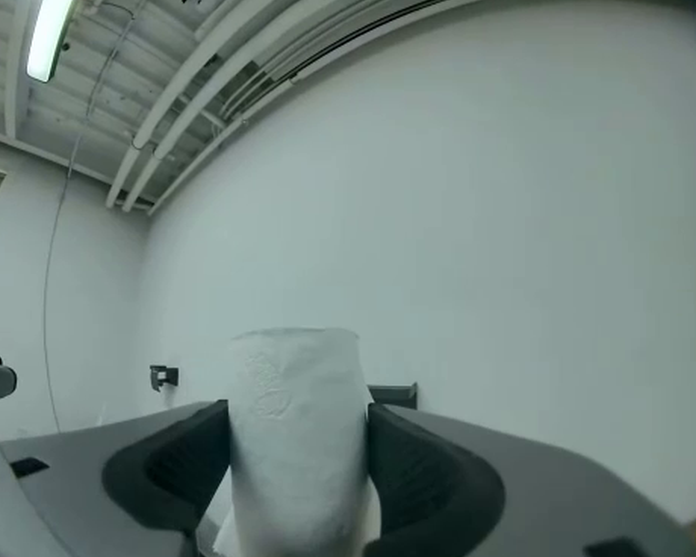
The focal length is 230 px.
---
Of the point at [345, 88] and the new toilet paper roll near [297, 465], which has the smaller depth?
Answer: new toilet paper roll near [297, 465]
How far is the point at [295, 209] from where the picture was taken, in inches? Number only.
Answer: 32.6
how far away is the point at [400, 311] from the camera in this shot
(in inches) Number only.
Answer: 22.1
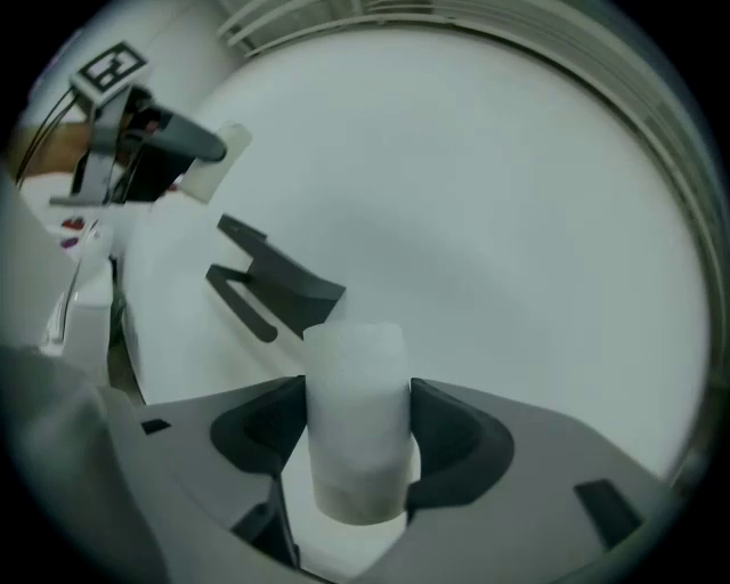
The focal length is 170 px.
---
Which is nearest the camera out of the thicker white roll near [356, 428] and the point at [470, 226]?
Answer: thicker white roll near [356, 428]
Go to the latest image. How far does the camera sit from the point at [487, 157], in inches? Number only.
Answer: 8.1
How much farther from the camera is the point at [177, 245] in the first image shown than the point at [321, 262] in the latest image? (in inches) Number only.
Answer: 42.1
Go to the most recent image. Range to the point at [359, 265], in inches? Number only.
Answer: 8.9
